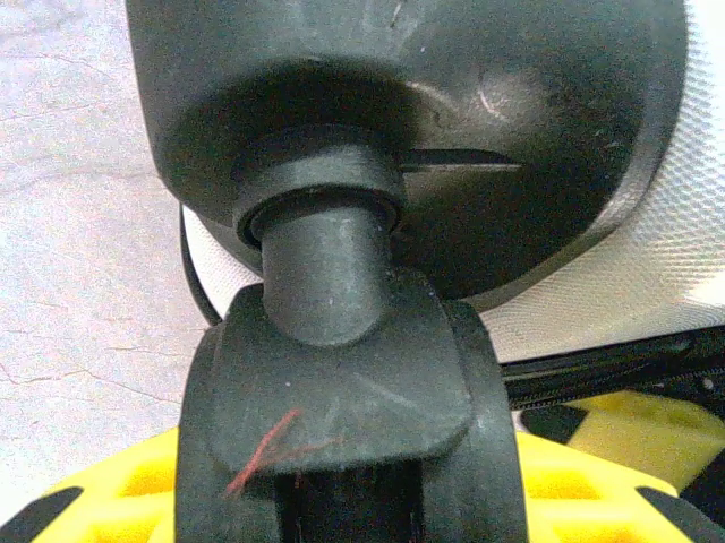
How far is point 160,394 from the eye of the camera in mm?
244

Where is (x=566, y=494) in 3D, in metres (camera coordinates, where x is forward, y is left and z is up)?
(0.069, -0.033, -0.035)

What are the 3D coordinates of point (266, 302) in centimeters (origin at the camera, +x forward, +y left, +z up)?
(6.3, 1.3, -0.4)

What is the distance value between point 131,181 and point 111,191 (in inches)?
0.52

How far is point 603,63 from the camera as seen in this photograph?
0.065m

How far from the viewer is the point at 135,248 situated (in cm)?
26.1

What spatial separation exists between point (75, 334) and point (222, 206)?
0.728ft

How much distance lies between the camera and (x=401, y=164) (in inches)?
2.73

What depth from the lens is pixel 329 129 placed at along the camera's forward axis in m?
0.063

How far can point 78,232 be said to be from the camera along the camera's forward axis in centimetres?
25.8

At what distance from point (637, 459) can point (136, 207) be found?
0.278m

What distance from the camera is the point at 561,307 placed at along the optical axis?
10.7 cm

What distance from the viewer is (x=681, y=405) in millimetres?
155

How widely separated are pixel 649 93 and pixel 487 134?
0.089 feet

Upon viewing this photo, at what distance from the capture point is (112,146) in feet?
0.898

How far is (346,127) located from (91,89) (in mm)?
291

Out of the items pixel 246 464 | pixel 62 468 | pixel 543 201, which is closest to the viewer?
pixel 246 464

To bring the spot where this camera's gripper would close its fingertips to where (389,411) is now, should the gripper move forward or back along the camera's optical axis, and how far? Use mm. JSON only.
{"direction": "back", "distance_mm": 38}

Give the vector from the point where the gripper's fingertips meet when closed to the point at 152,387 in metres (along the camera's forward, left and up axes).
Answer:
(0.151, 0.113, -0.028)

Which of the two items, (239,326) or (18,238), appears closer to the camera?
(239,326)

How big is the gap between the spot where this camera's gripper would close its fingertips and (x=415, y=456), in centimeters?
4.2

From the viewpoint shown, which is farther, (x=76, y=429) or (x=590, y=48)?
(x=76, y=429)

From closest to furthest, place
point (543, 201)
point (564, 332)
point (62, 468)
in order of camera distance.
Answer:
point (543, 201) → point (564, 332) → point (62, 468)

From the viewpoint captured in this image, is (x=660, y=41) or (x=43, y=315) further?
(x=43, y=315)

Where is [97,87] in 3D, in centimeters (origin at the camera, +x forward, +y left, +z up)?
(28.2, 16.5, 11.9)

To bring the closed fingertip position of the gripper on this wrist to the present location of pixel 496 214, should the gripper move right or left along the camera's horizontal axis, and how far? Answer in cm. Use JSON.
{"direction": "right", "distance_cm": 2.5}

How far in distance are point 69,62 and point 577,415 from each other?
13.70 inches
